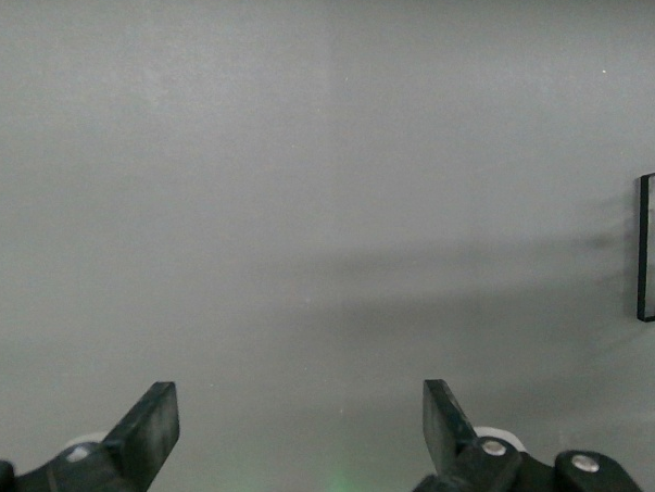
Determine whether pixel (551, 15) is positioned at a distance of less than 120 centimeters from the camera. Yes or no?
yes

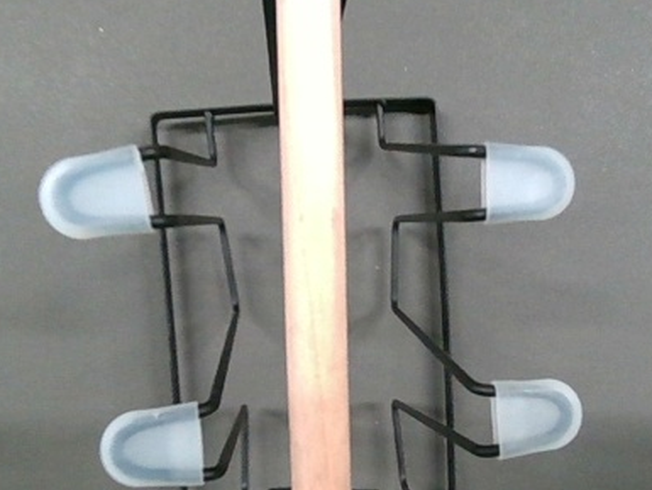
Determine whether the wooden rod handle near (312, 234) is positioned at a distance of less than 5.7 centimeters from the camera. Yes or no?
no

